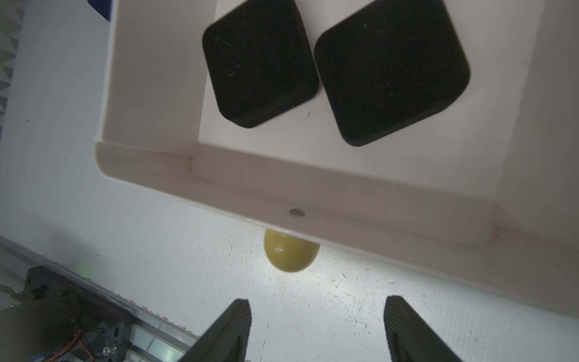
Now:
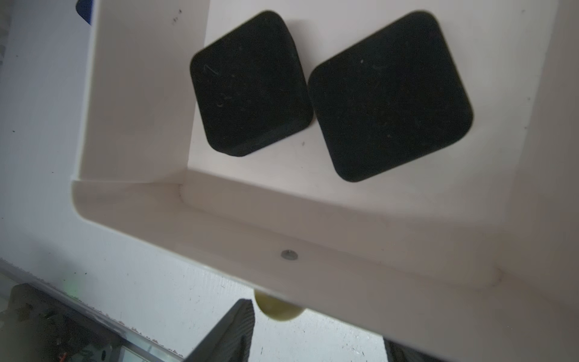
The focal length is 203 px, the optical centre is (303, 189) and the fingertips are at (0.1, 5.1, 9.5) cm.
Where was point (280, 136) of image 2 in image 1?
[287, 106]
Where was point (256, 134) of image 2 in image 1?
[265, 101]
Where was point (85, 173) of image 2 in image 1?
[108, 135]
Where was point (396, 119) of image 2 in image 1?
[397, 78]
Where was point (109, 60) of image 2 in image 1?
[129, 38]
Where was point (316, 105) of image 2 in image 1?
[321, 69]
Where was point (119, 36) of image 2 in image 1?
[138, 16]
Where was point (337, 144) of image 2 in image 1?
[342, 105]
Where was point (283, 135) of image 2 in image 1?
[290, 105]
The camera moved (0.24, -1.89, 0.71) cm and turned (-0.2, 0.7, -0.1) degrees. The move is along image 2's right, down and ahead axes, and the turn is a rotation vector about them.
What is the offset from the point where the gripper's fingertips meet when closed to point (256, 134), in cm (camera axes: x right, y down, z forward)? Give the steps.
Match in image 1: (265, 101)
Lens distortion: small, but non-square pixels can throw off triangulation
Estimated depth ~ 11.4 cm
Right of the camera ~ -2.6 cm
Down from the camera ~ -2.9 cm
Offset = (right, down, depth) - fingertips = (-2.6, -2.9, 11.4) - (0.1, 5.1, 9.5) = (-2.7, -8.0, 1.9) cm
Would closing now pinch that exact spot? no
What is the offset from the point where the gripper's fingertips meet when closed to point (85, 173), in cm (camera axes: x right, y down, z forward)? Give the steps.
Match in image 1: (108, 135)
Lens distortion: small, but non-square pixels can throw off triangulation
Estimated depth ~ 9.7 cm
Right of the camera = (x - centre x) * depth / focal length = (85 - 303) * 9.7 / 203 = -10.4 cm
Down from the camera = (y - centre y) * depth / focal length = (173 - 189) * 9.7 / 203 = -0.8 cm
Offset = (right, down, depth) - fingertips = (-10.4, -0.8, 9.7) - (0.1, 5.1, 9.5) = (-10.5, -5.9, 0.2) cm
Would closing now pinch that exact spot? no
